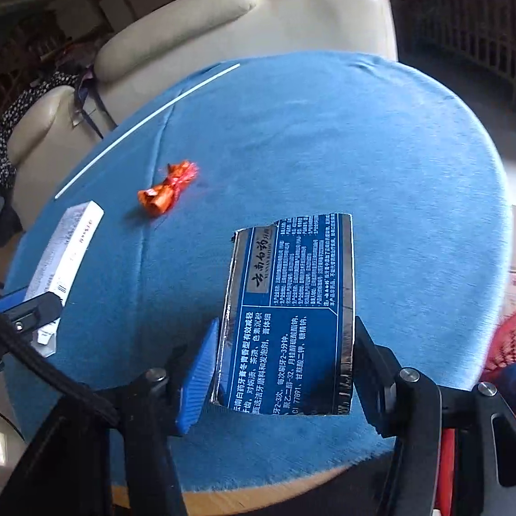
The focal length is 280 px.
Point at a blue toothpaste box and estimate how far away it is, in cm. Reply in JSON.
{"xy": [287, 327], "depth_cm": 10.7}
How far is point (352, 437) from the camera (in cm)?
12.4
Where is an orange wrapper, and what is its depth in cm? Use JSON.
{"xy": [162, 196], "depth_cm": 27.9}
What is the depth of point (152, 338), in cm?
20.2
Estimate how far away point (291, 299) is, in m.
0.112
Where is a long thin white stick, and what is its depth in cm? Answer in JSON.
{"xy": [232, 68], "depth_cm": 59.7}
